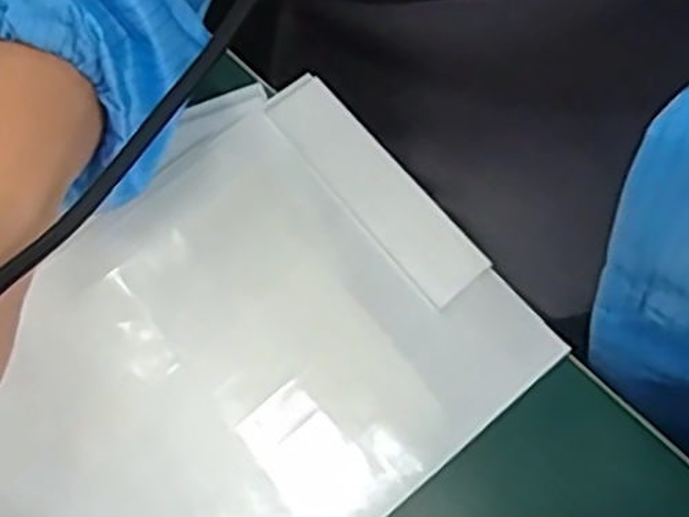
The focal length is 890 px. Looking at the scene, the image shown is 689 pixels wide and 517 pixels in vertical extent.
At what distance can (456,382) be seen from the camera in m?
0.357

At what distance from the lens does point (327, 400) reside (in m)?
0.348

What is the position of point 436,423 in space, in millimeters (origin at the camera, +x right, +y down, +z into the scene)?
(32, 59, 353)

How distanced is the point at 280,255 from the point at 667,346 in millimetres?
135

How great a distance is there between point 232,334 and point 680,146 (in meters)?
0.170

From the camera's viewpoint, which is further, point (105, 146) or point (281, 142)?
point (281, 142)

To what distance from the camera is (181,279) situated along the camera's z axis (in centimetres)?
33.8

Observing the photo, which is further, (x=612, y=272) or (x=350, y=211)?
(x=350, y=211)

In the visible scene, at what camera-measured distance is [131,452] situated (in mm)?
327

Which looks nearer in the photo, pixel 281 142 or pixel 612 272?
pixel 612 272

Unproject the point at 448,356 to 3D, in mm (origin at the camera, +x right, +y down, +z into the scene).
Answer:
(37, 35, 359)

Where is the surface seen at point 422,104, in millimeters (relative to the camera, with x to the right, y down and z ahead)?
(30, -62, 359)

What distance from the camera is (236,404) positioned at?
1.116ft

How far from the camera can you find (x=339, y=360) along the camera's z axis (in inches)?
13.81

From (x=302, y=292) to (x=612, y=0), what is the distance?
0.530 feet

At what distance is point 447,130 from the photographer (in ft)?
1.159

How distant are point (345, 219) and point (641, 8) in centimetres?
15.5

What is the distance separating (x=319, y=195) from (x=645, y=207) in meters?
0.129

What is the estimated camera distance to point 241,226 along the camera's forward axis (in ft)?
1.145

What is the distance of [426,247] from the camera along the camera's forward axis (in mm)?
367
